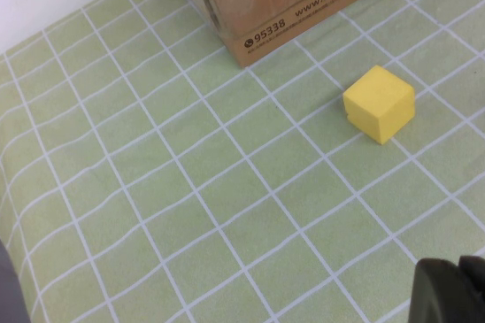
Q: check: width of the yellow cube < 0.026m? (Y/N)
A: N
